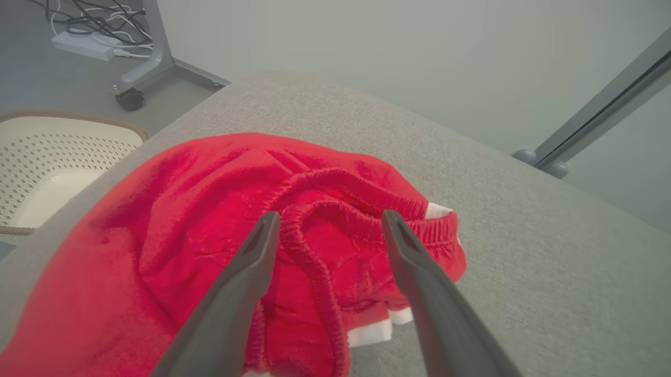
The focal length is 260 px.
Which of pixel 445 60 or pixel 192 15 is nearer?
pixel 445 60

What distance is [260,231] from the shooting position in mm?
88

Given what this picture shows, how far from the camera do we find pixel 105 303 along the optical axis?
94 mm

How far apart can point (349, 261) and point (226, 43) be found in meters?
0.71

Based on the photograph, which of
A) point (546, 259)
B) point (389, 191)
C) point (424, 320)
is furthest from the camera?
point (546, 259)

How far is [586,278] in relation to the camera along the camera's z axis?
0.653 ft

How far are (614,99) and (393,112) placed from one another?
435 mm

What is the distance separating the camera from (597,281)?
20.0cm

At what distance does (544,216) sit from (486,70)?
342 millimetres

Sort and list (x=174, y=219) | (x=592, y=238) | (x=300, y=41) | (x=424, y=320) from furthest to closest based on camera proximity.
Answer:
(x=300, y=41) > (x=592, y=238) > (x=174, y=219) > (x=424, y=320)

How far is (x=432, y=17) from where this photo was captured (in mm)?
430

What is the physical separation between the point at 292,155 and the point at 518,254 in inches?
7.38

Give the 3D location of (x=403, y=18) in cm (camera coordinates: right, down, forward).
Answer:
(11.8, -32.3, 44.8)

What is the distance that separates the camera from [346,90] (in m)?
0.30

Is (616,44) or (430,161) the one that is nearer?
(430,161)

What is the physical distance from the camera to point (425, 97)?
21.00 inches

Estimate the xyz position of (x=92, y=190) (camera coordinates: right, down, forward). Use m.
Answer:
(-0.168, -0.007, 0.170)

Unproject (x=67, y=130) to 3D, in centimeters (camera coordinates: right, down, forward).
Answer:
(-54.6, -14.3, 49.1)

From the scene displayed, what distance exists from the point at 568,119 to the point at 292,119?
20.76 inches

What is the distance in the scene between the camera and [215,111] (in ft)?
0.76

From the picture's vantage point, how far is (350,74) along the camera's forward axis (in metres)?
0.56

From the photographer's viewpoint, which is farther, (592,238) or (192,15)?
(192,15)

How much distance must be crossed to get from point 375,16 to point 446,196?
16.24 inches
